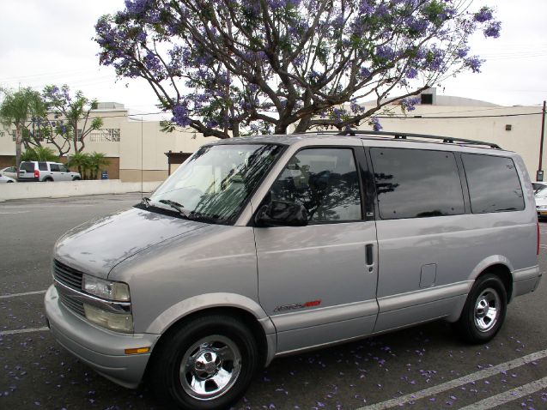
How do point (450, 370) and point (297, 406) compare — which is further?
point (450, 370)

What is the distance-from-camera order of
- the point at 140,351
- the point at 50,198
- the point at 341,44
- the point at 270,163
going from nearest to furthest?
the point at 140,351, the point at 270,163, the point at 341,44, the point at 50,198

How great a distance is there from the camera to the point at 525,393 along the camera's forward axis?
3.71 m

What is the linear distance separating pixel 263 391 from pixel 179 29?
27.3 feet

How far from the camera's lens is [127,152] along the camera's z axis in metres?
44.0

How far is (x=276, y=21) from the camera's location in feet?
30.9

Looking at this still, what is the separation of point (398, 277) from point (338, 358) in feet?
3.20

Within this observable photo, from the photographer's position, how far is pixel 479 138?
117 feet

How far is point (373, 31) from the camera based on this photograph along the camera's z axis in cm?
950

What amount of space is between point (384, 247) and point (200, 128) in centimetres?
712

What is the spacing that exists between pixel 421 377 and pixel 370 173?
1.79 meters

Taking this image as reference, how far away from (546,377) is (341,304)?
6.54ft

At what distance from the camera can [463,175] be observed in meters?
4.57

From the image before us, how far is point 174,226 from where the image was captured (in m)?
3.31

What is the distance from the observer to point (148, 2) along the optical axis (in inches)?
362

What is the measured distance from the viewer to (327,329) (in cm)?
359

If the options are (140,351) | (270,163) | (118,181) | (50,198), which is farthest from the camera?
(118,181)

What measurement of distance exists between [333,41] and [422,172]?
668 centimetres

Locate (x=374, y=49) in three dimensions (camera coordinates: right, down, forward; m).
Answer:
(2.06, -3.16, 9.37)

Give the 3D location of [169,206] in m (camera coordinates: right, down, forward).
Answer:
(-0.85, 0.01, 3.78)

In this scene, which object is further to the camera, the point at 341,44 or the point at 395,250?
the point at 341,44

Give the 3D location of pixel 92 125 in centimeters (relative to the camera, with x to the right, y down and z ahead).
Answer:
(-1608, -705, 4098)

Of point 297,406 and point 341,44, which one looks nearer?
point 297,406
